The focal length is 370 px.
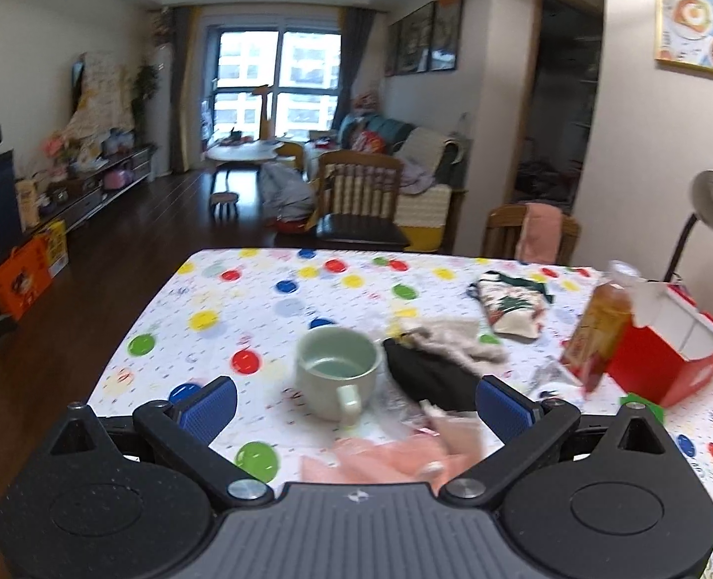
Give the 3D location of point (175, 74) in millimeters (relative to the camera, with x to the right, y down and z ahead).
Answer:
(-2244, -2668, 3659)

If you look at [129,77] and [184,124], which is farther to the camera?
[184,124]

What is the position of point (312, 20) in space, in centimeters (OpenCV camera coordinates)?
(-55.6, -342.8, 382.1)

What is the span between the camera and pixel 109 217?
2774mm

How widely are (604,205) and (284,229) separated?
2091mm

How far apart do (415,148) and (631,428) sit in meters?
2.575

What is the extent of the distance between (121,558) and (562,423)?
0.096 meters

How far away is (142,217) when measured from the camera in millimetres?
2826

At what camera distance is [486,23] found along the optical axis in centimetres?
176.1

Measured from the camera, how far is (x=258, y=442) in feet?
1.134

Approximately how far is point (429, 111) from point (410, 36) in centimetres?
107.1

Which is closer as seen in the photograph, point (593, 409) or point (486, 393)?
point (486, 393)

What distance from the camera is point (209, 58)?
3.877 m

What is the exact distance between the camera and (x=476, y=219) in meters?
2.349

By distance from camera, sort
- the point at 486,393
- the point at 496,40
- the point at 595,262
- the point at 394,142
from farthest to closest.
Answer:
the point at 394,142 > the point at 496,40 > the point at 595,262 > the point at 486,393

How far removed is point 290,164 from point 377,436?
3.952m

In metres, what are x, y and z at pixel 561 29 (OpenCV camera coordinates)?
(1.871, -2.376, 2.393)

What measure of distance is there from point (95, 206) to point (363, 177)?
2.349m

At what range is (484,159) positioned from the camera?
2155 millimetres

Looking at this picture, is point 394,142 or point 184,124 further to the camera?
point 184,124

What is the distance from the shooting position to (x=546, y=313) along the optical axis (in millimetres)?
632

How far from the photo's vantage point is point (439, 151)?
2121 mm

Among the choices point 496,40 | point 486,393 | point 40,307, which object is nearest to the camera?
point 486,393
